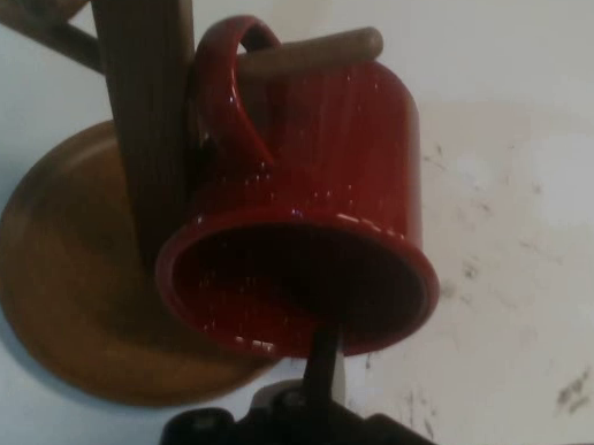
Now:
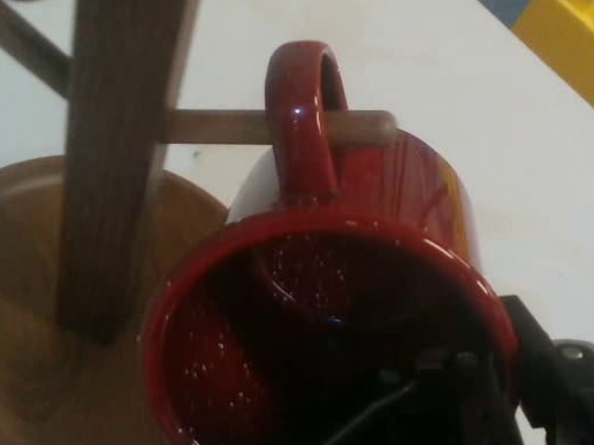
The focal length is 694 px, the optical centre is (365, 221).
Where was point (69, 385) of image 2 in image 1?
[165, 312]
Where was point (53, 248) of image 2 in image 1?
[124, 203]
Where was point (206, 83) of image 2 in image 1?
hidden
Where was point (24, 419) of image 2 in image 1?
[136, 345]
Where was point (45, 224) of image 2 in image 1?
[112, 183]
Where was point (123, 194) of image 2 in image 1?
[169, 145]
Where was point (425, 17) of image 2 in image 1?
out of view
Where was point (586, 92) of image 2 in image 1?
out of view
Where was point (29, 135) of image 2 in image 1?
[78, 107]
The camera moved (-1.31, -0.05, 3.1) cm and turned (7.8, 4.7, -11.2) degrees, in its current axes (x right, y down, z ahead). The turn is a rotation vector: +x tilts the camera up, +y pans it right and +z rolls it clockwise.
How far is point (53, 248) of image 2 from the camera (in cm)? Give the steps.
Same point in image 1: (124, 203)
Lens distortion: small
Without the rotation = (124, 203) rotated by (-7.8, -4.7, 11.2) degrees = (57, 244)
Shift in x = 57 - 53 = 4 px, too small to triangulate
Depth ≈ 28.7 cm
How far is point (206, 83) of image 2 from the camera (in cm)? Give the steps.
Same point in image 1: hidden, so can't triangulate
Depth ≈ 38.9 cm
